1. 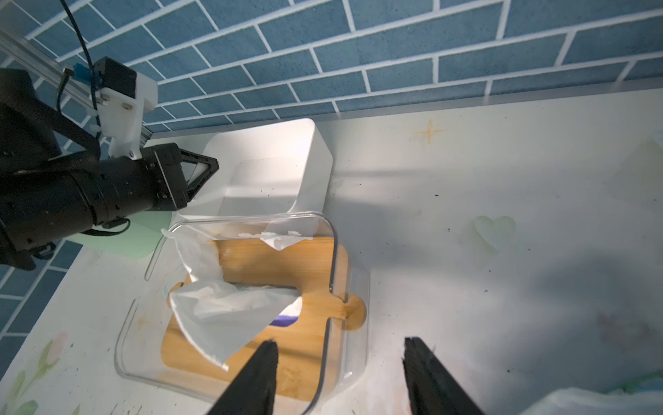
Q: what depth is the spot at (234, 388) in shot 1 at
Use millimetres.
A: That's 69 mm.
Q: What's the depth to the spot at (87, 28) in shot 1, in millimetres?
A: About 370 mm from the camera.
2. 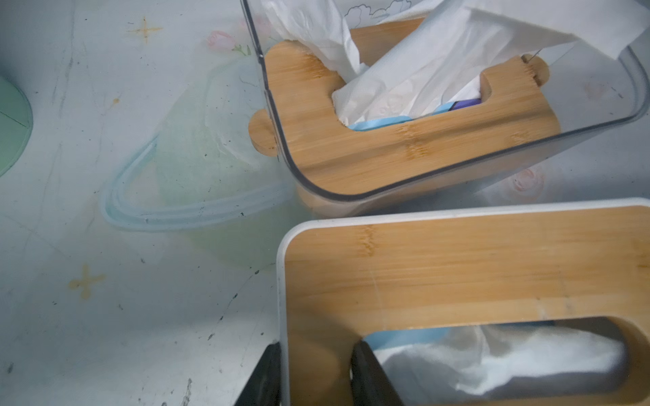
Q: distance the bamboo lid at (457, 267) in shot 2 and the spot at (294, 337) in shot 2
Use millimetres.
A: 72 mm
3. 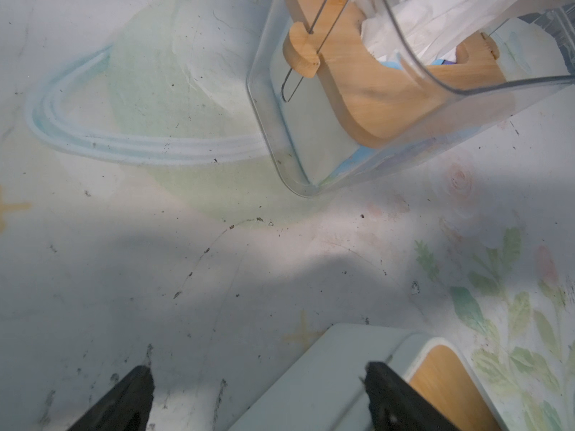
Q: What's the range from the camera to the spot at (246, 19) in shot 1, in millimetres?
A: About 307 mm.
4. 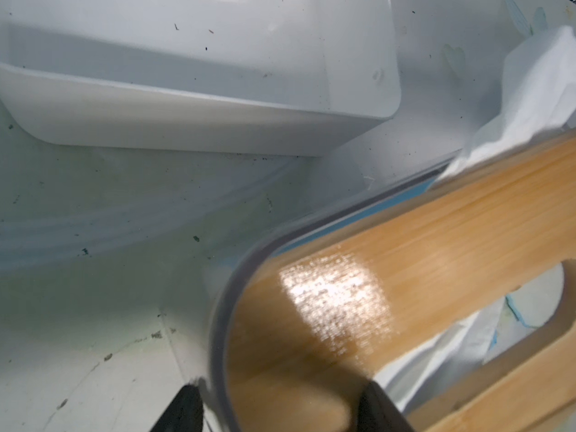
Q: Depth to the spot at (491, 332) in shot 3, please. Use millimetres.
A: It's roughly 249 mm from the lens.
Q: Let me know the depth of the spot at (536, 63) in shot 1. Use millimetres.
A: That's 266 mm.
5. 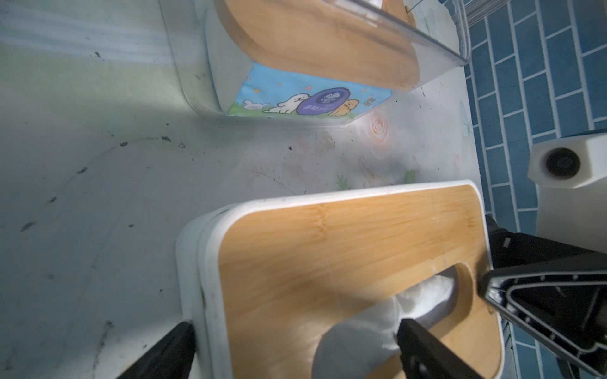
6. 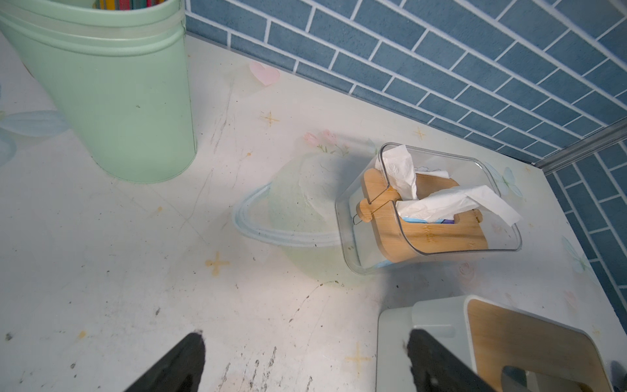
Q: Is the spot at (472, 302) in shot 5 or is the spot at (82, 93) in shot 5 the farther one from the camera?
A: The spot at (472, 302) in shot 5 is the more distant one.
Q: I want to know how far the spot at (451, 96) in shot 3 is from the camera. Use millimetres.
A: 100 mm from the camera.
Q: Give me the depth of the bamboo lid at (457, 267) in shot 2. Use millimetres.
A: 96 mm, roughly.
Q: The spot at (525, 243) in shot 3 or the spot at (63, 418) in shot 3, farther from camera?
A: My answer is the spot at (525, 243) in shot 3.
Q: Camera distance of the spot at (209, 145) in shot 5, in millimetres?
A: Estimated at 145 mm.
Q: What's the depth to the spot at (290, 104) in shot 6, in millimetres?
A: The camera is 375 mm from the spot at (290, 104) in shot 6.
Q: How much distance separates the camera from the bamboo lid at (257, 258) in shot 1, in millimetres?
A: The camera is 217 mm from the bamboo lid at (257, 258) in shot 1.
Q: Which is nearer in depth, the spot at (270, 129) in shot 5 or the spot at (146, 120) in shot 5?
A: The spot at (146, 120) in shot 5 is nearer the lens.
